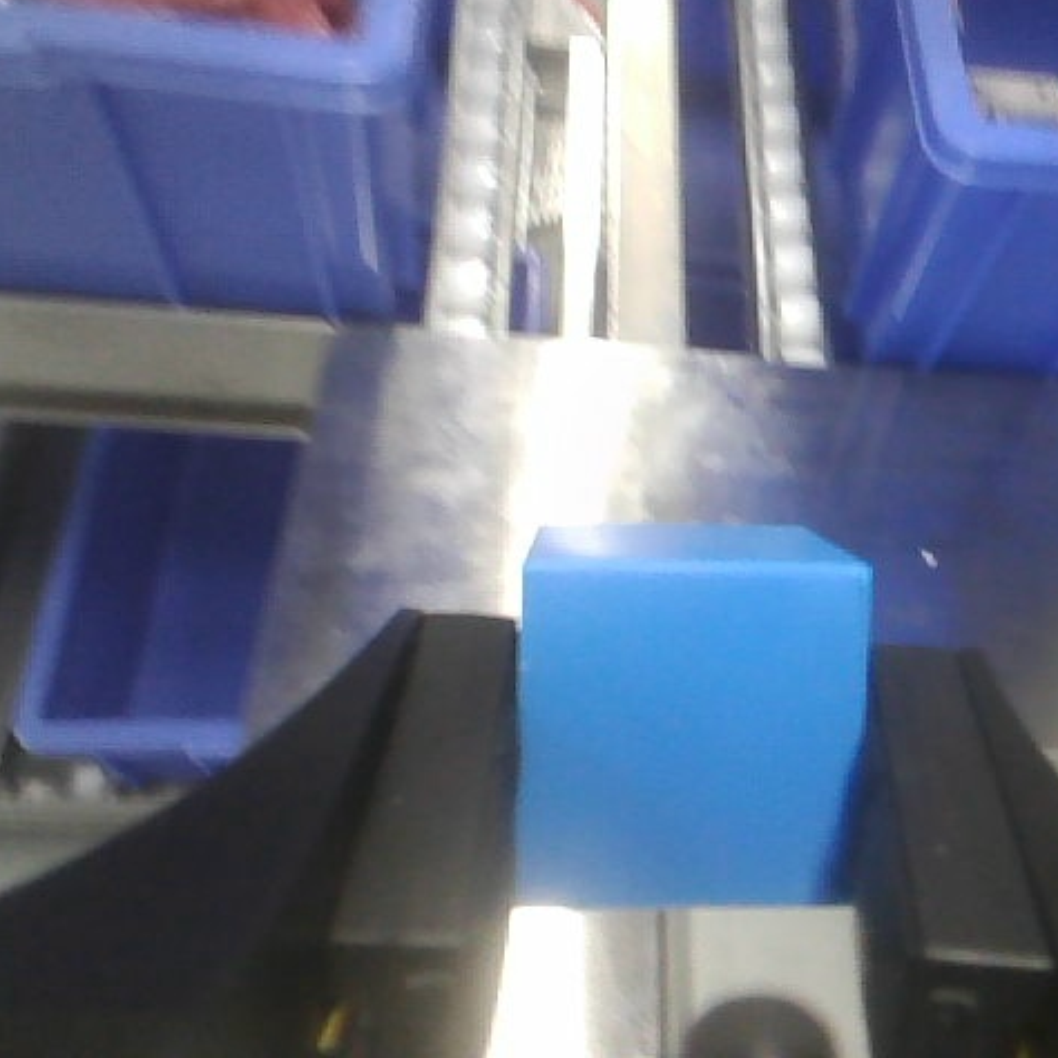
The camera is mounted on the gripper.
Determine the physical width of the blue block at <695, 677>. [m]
0.033
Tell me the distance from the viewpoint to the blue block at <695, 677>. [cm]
10.4
